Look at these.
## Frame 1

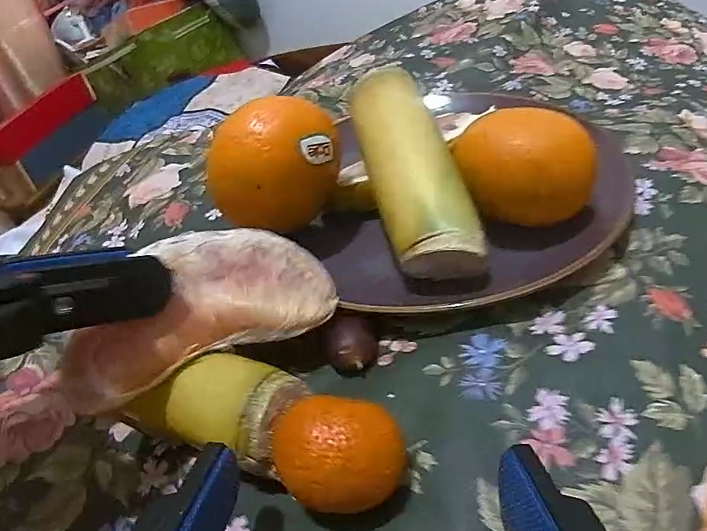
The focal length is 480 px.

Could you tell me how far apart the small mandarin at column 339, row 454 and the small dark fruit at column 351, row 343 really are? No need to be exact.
approximately 59mm
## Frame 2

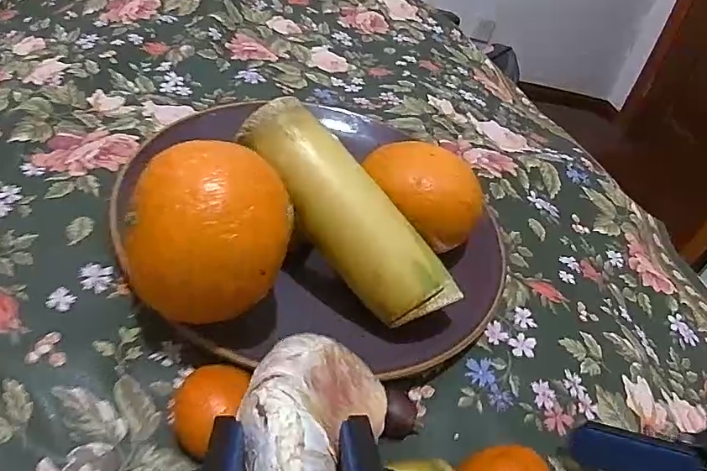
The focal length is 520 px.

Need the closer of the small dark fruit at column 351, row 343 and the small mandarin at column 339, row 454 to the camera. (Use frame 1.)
the small mandarin
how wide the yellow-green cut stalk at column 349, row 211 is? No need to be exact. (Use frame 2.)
approximately 35mm
